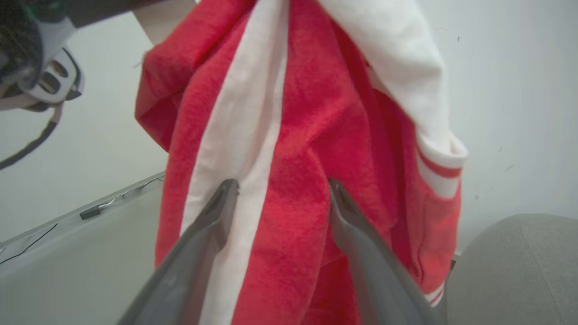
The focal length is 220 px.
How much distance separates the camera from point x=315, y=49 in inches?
I'd estimate 3.6 in.
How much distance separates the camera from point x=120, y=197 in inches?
I'd estimate 33.8 in.
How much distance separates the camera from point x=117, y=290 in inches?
I'd estimate 22.7 in.
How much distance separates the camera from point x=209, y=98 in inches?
I'd estimate 3.5 in.
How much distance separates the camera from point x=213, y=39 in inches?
I'd estimate 3.5 in.
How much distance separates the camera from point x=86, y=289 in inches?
I'd estimate 22.5 in.
